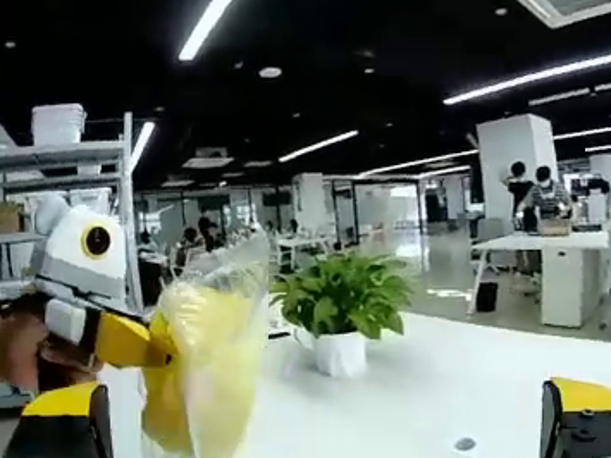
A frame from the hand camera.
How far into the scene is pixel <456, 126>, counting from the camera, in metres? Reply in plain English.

The distance from the camera to pixel <456, 126> is 5.67 m.

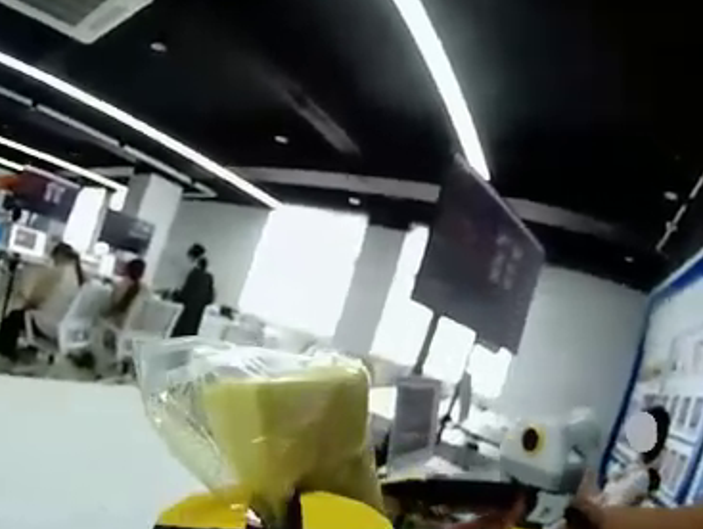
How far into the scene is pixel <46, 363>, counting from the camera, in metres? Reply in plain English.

The distance from the camera to pixel <46, 363> is 2.22 m.

